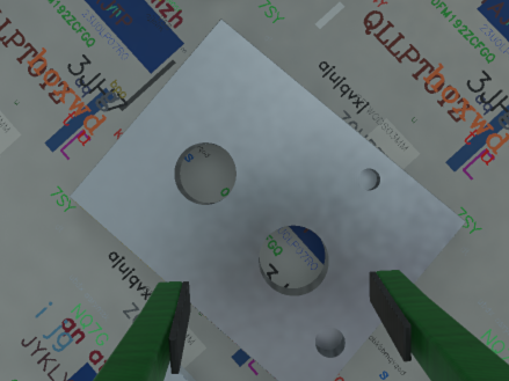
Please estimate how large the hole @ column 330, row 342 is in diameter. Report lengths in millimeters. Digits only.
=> 15
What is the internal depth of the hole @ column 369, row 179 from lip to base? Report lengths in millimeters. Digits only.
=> 9
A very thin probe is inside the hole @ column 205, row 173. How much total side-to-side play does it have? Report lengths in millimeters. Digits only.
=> 32
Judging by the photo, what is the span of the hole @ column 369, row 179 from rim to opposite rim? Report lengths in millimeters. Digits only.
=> 11
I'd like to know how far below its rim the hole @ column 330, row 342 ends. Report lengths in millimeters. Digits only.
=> 12
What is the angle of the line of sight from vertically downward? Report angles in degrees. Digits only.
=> 3
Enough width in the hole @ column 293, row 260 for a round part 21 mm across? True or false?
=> True
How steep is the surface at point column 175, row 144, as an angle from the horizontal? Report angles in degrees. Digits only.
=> 0
